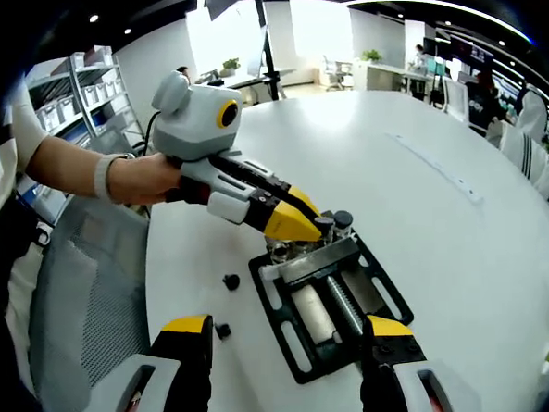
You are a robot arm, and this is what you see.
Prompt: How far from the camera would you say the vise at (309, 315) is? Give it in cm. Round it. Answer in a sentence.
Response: In this image, the depth of the vise at (309, 315) is roughly 16 centimeters.

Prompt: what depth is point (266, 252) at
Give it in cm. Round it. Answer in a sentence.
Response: Along the camera's viewing axis, point (266, 252) is 24 centimeters out.

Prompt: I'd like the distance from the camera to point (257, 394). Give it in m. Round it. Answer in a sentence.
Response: In camera coordinates, point (257, 394) has a depth of 0.12 meters.

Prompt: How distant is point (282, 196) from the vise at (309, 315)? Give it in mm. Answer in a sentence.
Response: As the crow flies, the vise at (309, 315) to point (282, 196) is 114 millimeters.

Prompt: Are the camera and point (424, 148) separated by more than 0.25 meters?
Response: Yep

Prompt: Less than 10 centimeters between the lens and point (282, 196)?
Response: Nope

